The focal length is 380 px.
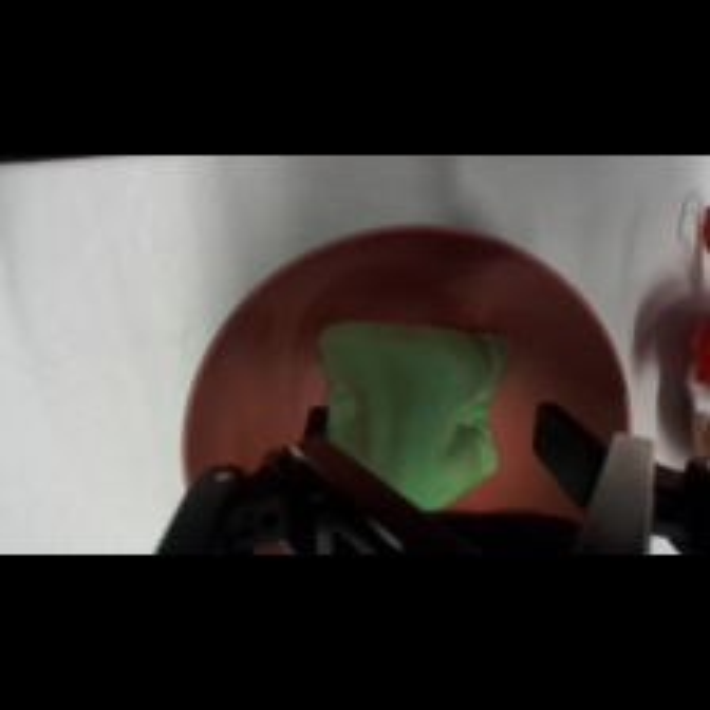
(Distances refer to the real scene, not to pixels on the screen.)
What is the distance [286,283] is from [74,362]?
0.128 metres

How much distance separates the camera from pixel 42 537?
0.208 meters

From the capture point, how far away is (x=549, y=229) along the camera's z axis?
198mm

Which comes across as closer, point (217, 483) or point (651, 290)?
point (217, 483)

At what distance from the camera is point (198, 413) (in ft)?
0.469

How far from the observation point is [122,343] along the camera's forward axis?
193mm

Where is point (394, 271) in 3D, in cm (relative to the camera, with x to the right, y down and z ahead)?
(1.7, -4.0, 17.4)

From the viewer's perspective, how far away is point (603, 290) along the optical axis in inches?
8.12

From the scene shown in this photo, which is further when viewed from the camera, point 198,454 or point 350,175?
point 350,175

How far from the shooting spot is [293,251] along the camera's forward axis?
0.191 meters

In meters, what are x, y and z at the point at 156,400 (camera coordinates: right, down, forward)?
(-0.104, 0.022, 0.200)

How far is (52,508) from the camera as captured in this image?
0.206 m

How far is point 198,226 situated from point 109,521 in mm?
166

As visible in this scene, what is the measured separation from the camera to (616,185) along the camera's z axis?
19.7cm

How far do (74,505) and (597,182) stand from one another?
0.324m

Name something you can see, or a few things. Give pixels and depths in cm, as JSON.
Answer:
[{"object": "pink bowl", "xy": [255, 334], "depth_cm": 15.7}, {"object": "green triangle", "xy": [416, 410], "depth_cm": 16.1}]

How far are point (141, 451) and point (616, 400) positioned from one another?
0.749 feet

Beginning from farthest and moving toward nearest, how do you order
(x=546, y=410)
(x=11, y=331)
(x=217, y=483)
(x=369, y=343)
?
1. (x=11, y=331)
2. (x=369, y=343)
3. (x=546, y=410)
4. (x=217, y=483)
